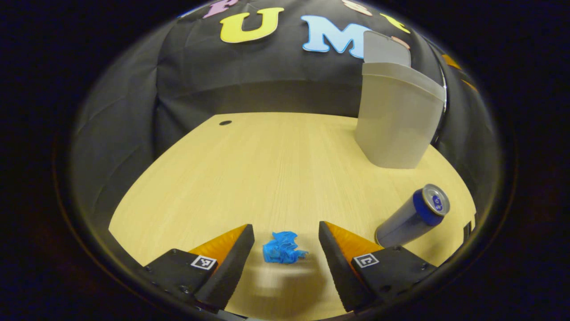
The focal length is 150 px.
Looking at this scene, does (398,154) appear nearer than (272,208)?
No

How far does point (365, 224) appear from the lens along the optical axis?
0.641ft

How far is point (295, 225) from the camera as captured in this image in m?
0.20

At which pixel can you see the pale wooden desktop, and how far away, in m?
(267, 169), 0.316 m

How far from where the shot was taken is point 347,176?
29.5cm

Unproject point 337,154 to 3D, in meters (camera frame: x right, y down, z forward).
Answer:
(0.146, -0.034, 0.367)

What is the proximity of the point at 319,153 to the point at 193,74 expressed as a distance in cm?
82.4

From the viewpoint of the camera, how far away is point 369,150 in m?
0.34

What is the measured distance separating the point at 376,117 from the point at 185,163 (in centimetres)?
52.8

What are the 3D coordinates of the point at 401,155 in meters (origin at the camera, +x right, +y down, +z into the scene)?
(0.316, -0.031, 0.287)

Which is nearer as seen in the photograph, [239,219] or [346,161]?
[239,219]

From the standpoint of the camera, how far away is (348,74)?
0.49m

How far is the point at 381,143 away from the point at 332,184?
18.1 centimetres

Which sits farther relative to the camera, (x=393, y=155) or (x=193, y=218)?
(x=393, y=155)

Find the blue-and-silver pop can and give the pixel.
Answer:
(412, 216)

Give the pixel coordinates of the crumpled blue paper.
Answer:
(281, 247)

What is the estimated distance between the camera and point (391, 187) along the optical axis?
10.30 inches

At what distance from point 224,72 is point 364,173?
30.60 inches

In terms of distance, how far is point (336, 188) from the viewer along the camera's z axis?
0.27 metres

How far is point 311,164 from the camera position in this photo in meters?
0.33
